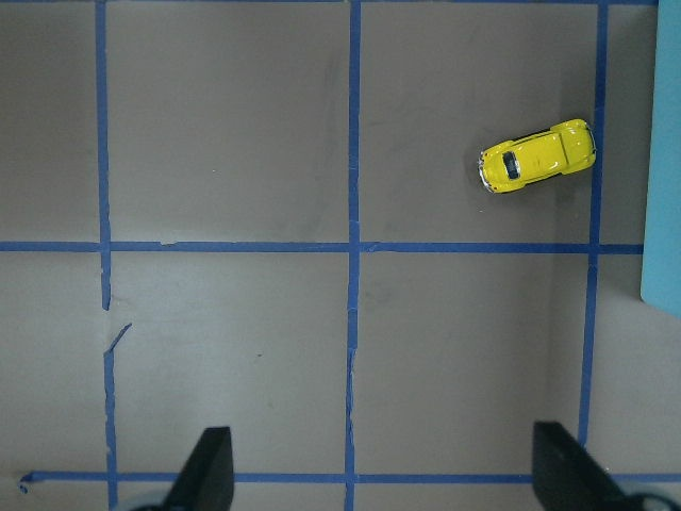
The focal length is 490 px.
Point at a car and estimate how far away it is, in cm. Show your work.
Position in the image: (559, 149)
Edge pixels: (480, 174), (593, 140)
Size in the image = √((593 - 480)² + (174 - 140)²) = 118 px
Physical size ≈ 10.8 cm
Distance from the camera = focal length × physical size / size in the image = 490 × 10.8 / 118 = 44.8 cm
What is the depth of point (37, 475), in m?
0.508
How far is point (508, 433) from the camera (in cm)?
50.7
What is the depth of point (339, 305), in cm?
49.3
